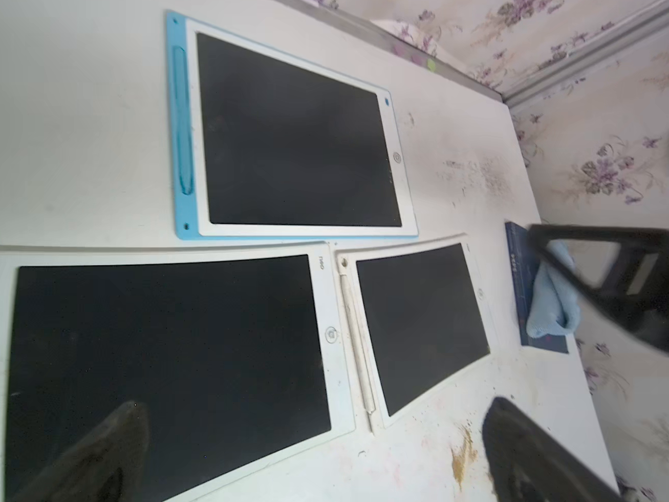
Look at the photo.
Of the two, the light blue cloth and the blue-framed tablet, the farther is the light blue cloth.
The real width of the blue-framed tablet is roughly 190 mm.
